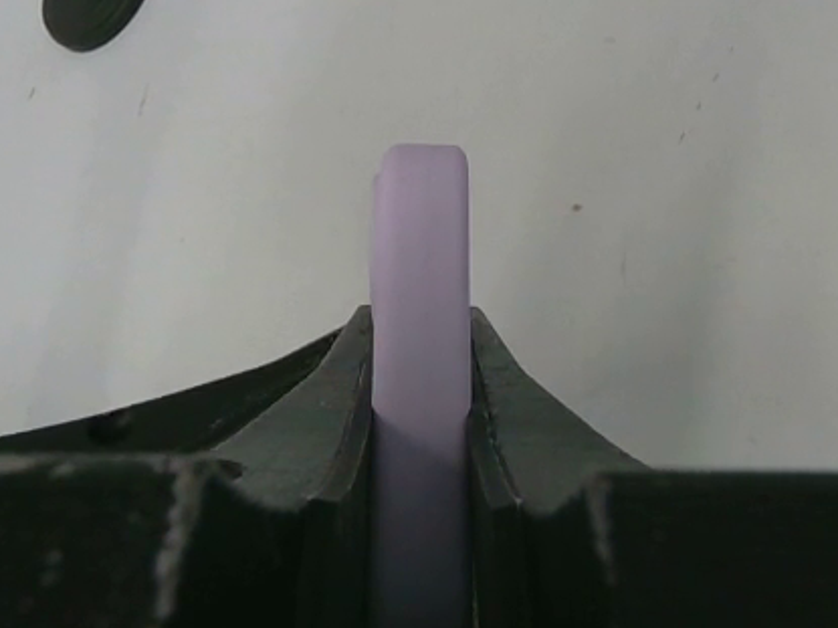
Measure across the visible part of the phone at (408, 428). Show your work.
Physical size ≈ 1.0 cm
Edge pixels: (377, 429), (466, 428)
Size in pixels = √((466 − 377)² + (429 − 428)²) = 89 px
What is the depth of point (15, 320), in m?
0.55
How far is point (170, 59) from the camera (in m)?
0.55
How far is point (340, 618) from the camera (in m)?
0.07
